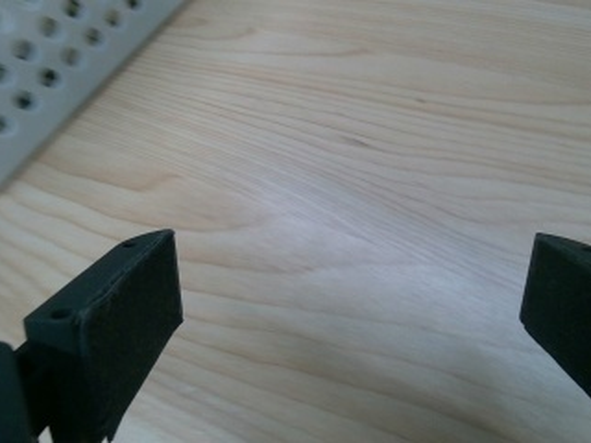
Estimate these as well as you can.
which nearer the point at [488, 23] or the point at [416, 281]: The point at [416, 281].
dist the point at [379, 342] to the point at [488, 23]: 162mm.
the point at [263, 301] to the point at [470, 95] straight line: 123mm.
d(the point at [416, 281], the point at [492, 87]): 96mm.
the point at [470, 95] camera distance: 169mm.
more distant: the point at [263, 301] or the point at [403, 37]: The point at [403, 37].
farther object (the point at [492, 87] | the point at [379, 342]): The point at [492, 87].
